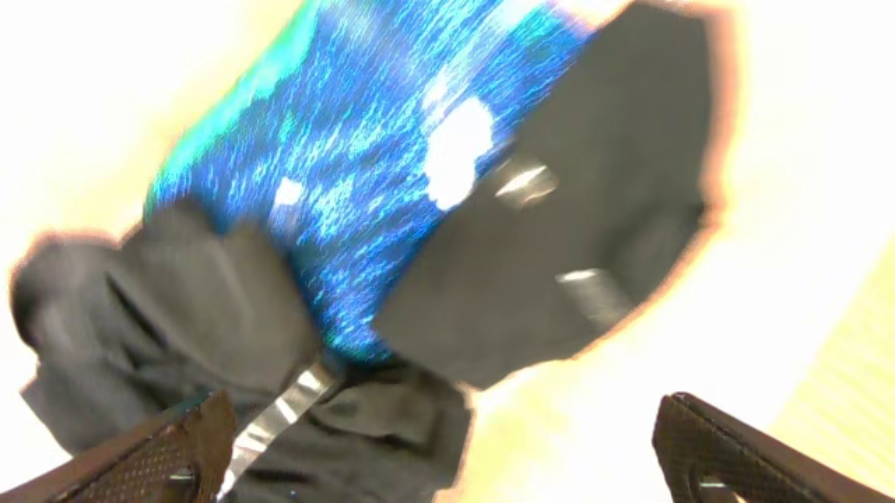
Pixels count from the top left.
- You're trying to reach the black cloth located at (480,316). Move left or right?
- right
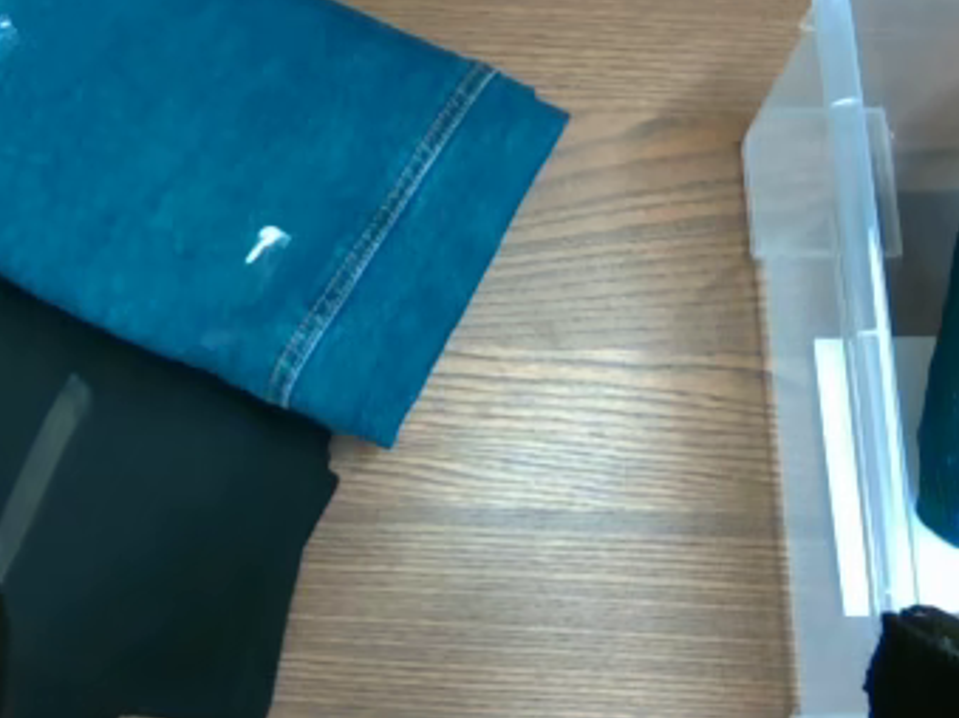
- You're trying to reach the blue denim cloth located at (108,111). Move left or right?
- left
